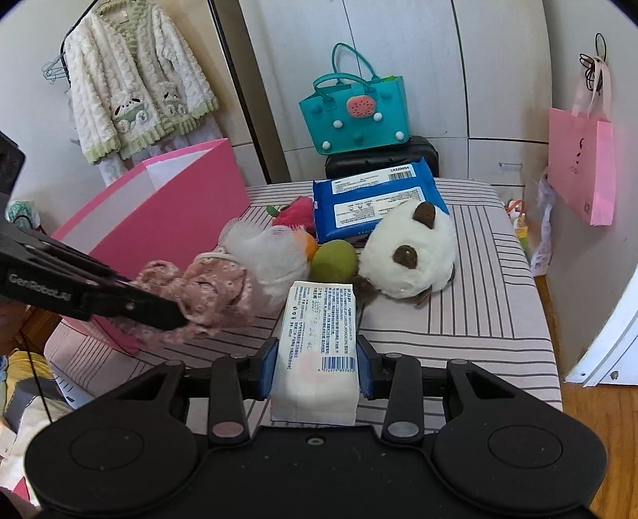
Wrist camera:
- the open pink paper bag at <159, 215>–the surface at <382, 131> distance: 29 in
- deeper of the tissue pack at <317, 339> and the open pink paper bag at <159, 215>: the open pink paper bag
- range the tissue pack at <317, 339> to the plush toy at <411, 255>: 4 in
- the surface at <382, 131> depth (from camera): 31 in
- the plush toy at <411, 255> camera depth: 7 in
